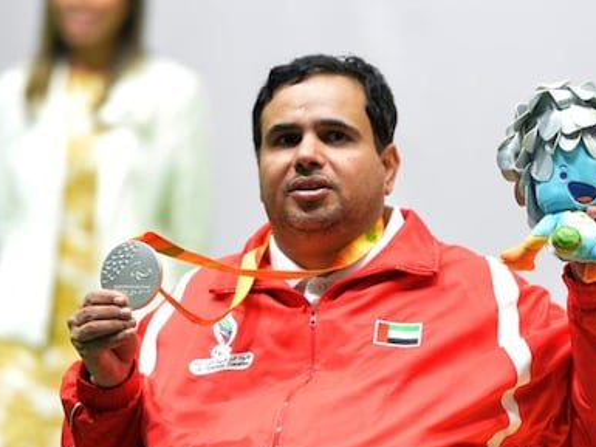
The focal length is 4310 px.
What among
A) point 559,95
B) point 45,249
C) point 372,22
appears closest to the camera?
point 559,95

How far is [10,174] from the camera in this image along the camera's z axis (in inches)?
352

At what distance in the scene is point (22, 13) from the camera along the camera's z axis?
44.8 ft

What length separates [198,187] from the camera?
348 inches

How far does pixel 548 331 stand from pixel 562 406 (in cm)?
10

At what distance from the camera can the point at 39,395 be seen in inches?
343

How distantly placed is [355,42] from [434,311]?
25.4ft

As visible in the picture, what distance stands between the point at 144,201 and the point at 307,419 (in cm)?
373

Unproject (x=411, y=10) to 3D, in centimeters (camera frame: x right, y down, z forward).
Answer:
(34, -63, 1281)

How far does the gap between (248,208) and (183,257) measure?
7853mm

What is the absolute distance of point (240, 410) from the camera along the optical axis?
5093mm

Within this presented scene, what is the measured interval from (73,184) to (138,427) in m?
3.51

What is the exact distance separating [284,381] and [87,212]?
3670mm

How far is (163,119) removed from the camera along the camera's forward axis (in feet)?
28.8

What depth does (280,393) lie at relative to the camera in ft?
16.7

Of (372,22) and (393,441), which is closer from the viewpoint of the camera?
(393,441)

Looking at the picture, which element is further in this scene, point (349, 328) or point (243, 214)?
point (243, 214)

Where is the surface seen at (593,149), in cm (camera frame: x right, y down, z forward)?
(32, -8, 470)

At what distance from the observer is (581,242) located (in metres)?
4.62

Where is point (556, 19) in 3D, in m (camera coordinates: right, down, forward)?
(0.76, -0.60, 12.73)

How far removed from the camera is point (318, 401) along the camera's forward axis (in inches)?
197

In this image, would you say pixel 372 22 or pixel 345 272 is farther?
pixel 372 22

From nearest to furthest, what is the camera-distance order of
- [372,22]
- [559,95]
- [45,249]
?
[559,95]
[45,249]
[372,22]
